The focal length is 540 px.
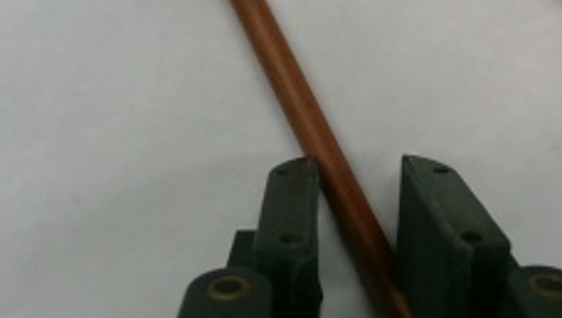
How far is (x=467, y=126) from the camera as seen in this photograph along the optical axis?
0.362 feet

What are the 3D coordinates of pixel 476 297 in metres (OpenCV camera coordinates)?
(0.026, 0.019, 0.070)

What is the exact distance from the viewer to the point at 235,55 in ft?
0.37

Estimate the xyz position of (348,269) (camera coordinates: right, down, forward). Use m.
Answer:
(0.014, 0.023, 0.111)

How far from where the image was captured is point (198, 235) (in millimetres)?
112

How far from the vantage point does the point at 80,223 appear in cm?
11.3

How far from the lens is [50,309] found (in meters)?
0.11

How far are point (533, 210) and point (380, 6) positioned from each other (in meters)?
0.05

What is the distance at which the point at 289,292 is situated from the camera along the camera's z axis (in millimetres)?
70

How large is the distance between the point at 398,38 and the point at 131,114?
58 mm

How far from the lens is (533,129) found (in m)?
0.11

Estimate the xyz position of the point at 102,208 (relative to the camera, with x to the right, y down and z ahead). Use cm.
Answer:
(-3.7, 1.0, 11.3)

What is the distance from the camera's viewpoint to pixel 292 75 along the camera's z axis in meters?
0.11

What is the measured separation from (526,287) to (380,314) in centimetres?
4.9

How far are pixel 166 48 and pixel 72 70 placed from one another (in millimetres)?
20

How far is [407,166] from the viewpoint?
0.309 ft

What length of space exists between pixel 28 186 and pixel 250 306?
71mm

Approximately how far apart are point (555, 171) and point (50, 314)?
0.11 meters
